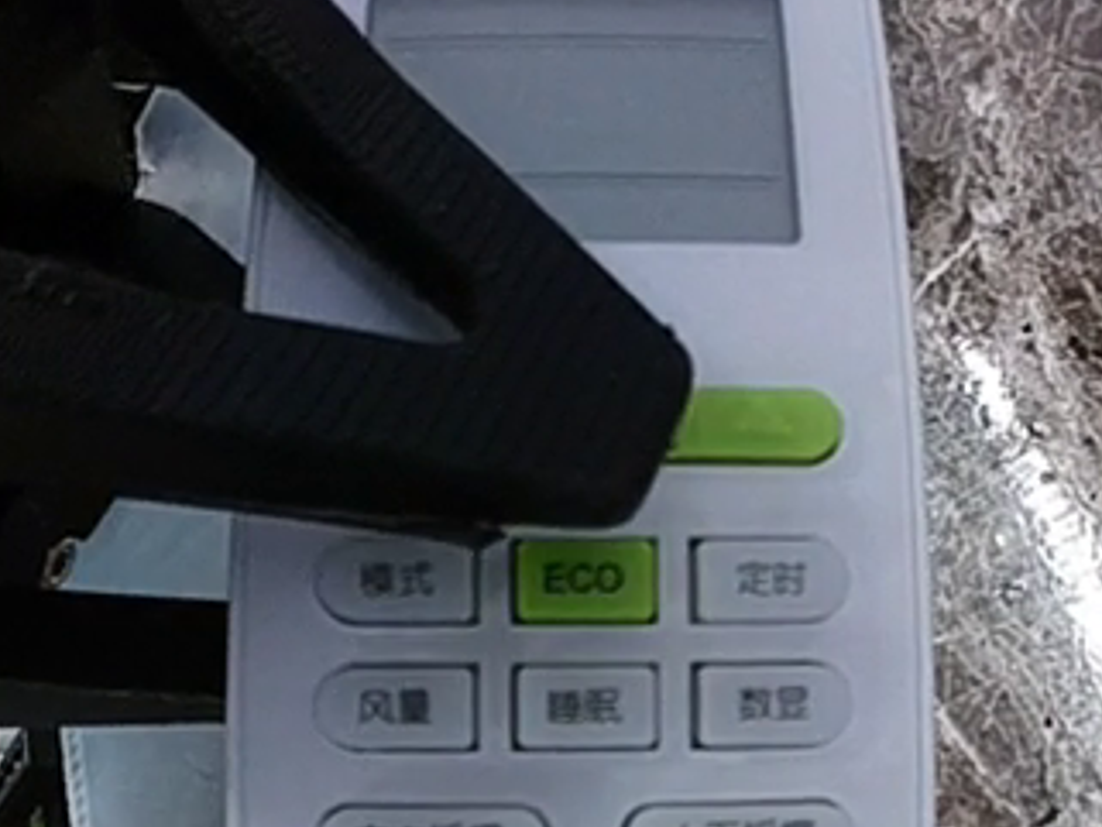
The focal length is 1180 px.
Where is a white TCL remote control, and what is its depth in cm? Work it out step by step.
Position in the image: (585, 801)
Opposite edges: (235, 634), (925, 634)
Size in pixels = 925 - 235 = 690 px
Actual size ≈ 5.0 cm
Distance from the camera = focal length × actual size / size in pixels = 1180 × 5.0 / 690 = 8.6 cm
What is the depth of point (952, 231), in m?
0.224
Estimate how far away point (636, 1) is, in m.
0.083
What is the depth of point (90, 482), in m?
0.072
